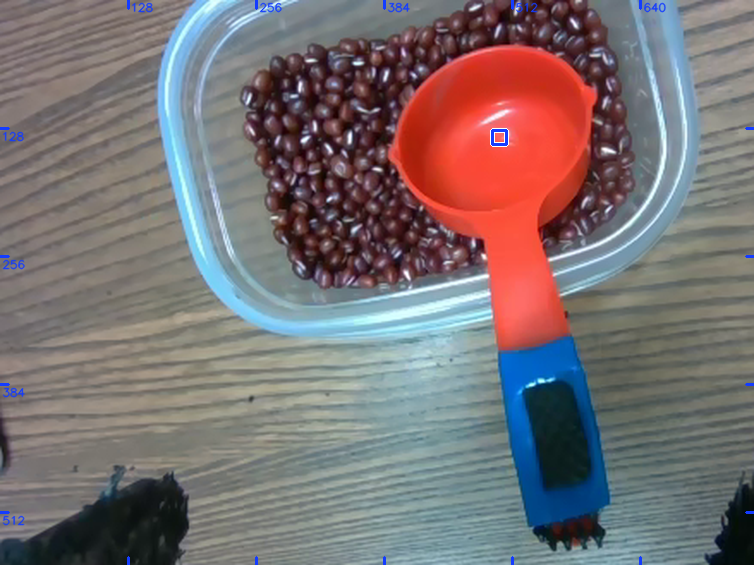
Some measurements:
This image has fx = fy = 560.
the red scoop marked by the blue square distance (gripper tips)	144 mm.
